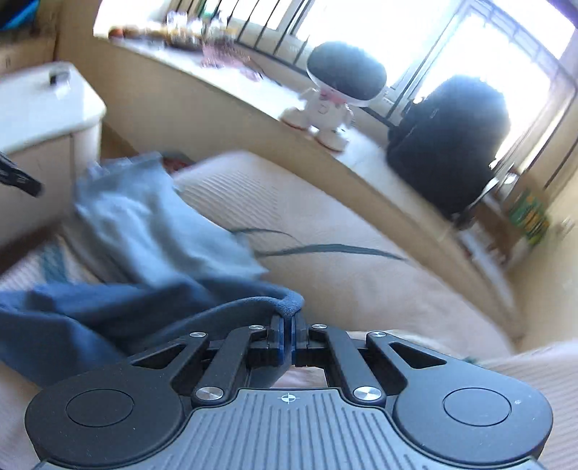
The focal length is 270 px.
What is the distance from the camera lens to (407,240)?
627mm

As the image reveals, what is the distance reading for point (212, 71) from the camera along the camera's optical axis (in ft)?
2.551

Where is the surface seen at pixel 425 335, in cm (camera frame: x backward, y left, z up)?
(-39.6, -22.6, -14.3)

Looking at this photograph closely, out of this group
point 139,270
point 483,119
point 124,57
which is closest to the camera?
point 139,270

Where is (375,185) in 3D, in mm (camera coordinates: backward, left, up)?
(-641, -213, 162)

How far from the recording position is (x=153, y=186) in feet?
1.280

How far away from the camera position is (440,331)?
1.354 ft

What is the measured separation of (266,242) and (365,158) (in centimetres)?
49.5

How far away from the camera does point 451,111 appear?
2.130 feet

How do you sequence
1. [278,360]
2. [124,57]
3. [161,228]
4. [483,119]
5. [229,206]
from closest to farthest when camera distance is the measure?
[278,360], [161,228], [229,206], [483,119], [124,57]

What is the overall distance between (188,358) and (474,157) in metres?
0.930

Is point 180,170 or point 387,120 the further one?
point 387,120

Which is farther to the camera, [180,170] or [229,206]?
[180,170]

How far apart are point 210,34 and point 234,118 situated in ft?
2.423

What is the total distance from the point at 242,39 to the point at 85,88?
2.854ft

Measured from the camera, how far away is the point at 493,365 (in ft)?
0.940

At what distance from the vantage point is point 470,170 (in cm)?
71.0

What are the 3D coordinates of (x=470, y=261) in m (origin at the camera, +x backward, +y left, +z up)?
(-0.645, -0.513, -0.031)

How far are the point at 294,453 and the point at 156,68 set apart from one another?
3.584 feet

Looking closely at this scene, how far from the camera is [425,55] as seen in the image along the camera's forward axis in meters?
0.850

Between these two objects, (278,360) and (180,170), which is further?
(180,170)

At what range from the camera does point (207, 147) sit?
0.804 m

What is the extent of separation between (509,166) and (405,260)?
74.4cm
